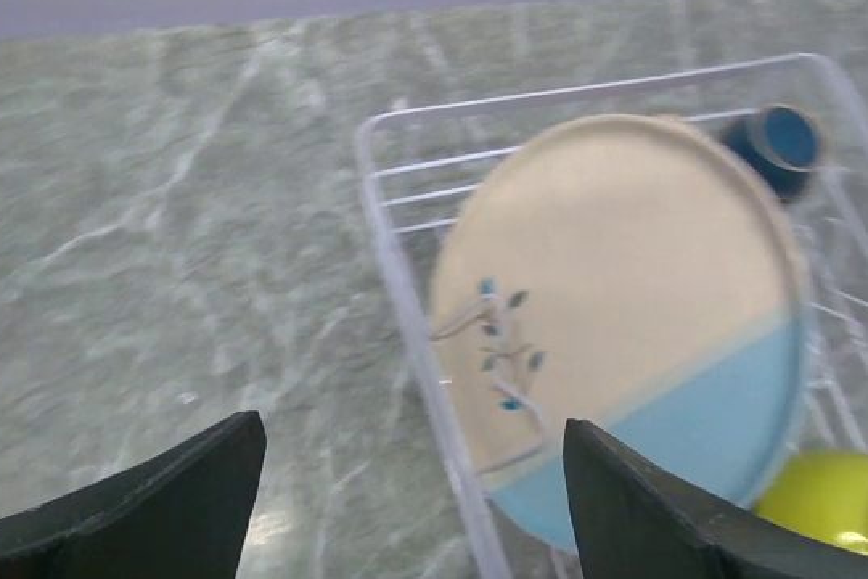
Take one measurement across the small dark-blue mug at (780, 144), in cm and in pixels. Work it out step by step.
Real span ≈ 5.2 cm
Edge pixels: (748, 114), (812, 175)
Span in the image = √((812 - 748)² + (175 - 114)²) = 88 px
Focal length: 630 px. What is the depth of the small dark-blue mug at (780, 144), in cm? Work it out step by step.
Depth = focal length · real span / span in the image = 630 · 5.2 / 88 = 37.2 cm
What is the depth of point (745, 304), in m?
0.244
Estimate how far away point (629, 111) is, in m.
0.495
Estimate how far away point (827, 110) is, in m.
0.537
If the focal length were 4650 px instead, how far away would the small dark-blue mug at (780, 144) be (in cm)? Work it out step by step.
Depth = focal length · real span / span in the image = 4650 · 5.2 / 88 = 274.8 cm
